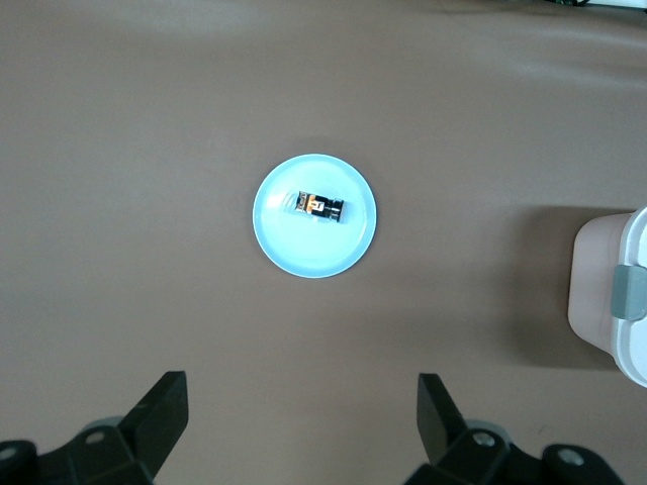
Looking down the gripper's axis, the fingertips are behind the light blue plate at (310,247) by 442 millimetres.
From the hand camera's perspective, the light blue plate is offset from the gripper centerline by 23 millimetres up.
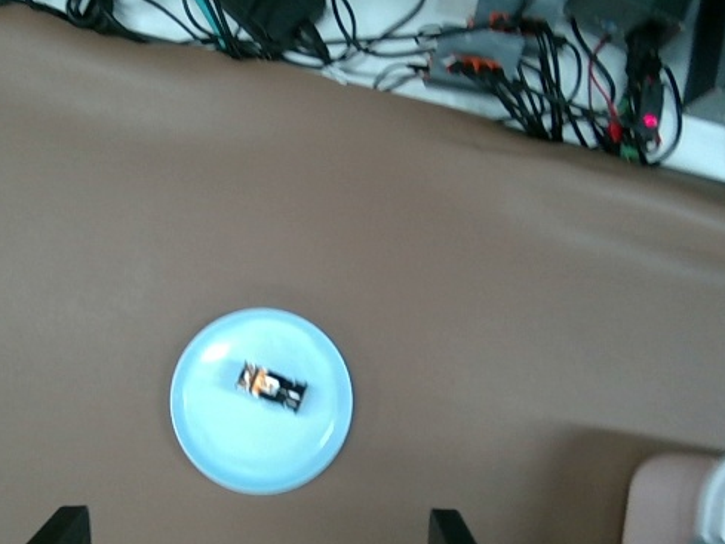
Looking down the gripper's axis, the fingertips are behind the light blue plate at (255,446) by 422 millimetres.
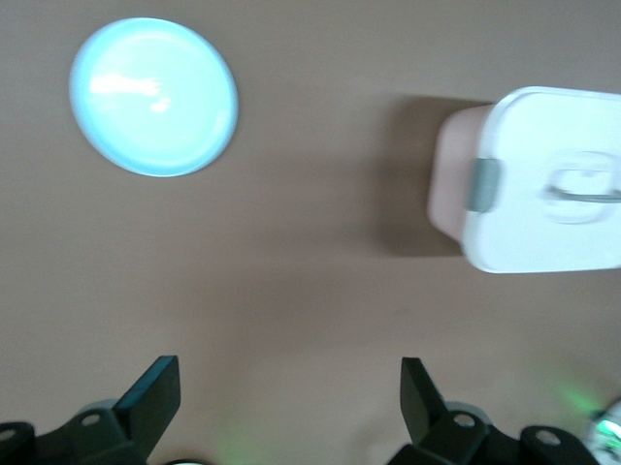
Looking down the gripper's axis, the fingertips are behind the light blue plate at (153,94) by 323 millimetres.
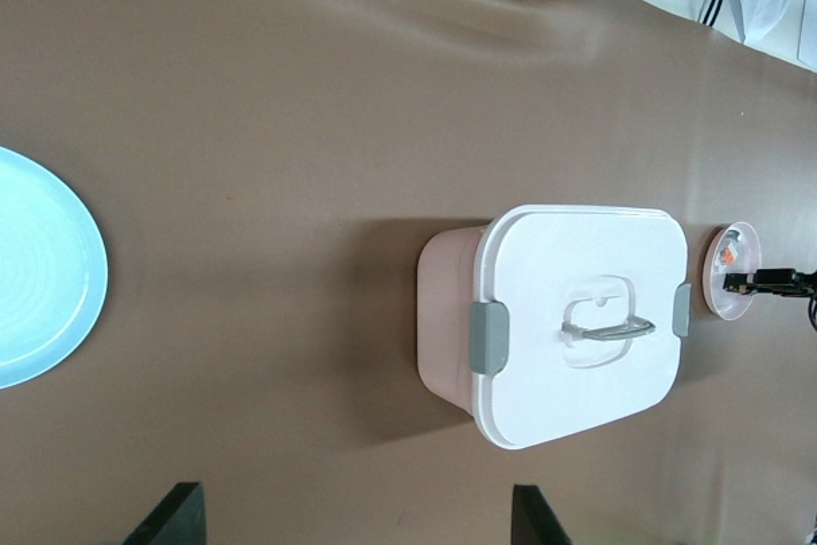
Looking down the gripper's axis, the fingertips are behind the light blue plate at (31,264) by 246 millimetres.
